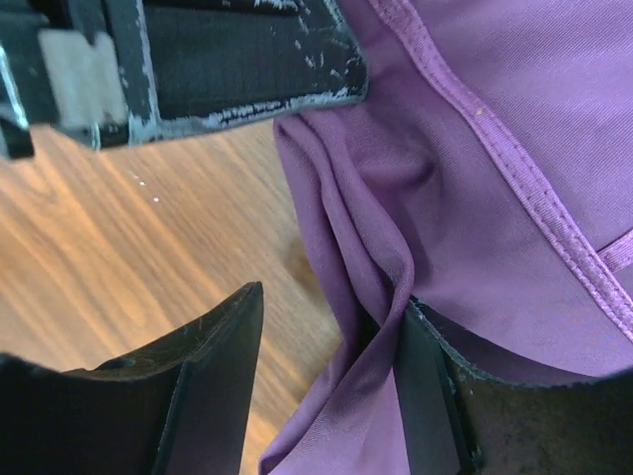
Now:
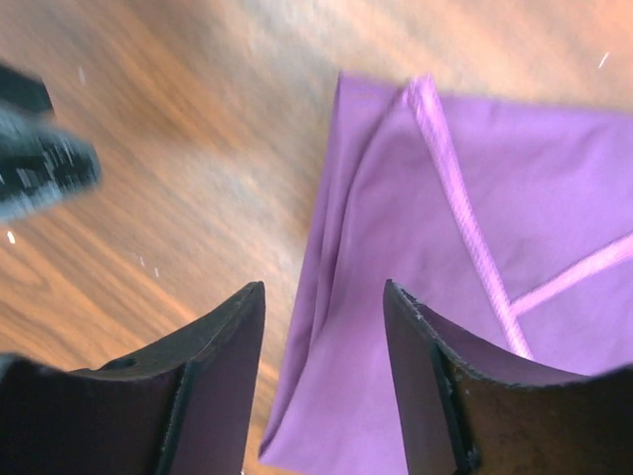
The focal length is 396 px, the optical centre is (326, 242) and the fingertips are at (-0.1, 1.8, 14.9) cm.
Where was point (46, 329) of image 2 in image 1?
[53, 244]
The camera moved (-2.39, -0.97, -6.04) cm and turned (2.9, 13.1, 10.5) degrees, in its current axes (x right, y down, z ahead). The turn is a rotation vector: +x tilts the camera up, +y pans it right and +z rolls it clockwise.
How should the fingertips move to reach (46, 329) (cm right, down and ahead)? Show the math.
In image 1: (53, 244)
Lens distortion: small
Corrected for the turn = (53, 244) rotated by (-2.9, -13.1, -10.5) degrees = (-102, 337)
Shift in x = -102 - 46 = -148 px
Pixels from centre = -102 - 326 = -428 px
Depth = (focal length × move right - pixels from centre × move ahead) / shift = (396 × (-2.39) - (-428) × (-6.04)) / (-148) = (-946.44 - 2585.12) / (-148) = -3531.56 / (-148) = 23.9 cm
Right of the camera ≈ -17.2 cm
Down from the camera ≈ 5.3 cm
Offset = (right, down, depth) - fingertips = (-17.2, 5.3, 23.9) - (-0.1, 1.8, 14.9) = (-17.1, 3.5, 9.0) cm
Between the fingers? no
